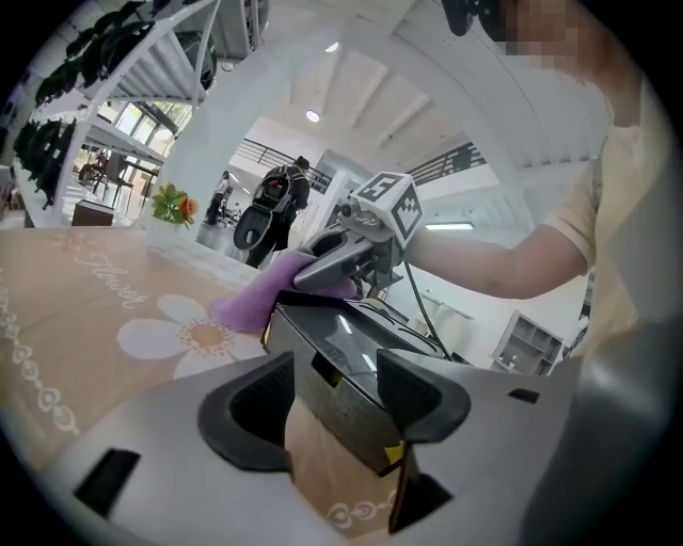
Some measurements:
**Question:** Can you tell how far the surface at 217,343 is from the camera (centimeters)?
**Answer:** 15

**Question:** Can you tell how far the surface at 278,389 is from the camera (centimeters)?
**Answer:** 7

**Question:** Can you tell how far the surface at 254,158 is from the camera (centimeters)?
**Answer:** 460

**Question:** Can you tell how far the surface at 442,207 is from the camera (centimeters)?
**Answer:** 271

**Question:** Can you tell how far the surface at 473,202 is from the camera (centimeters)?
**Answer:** 200

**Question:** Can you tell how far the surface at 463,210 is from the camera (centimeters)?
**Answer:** 246

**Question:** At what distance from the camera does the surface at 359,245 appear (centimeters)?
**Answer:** 19

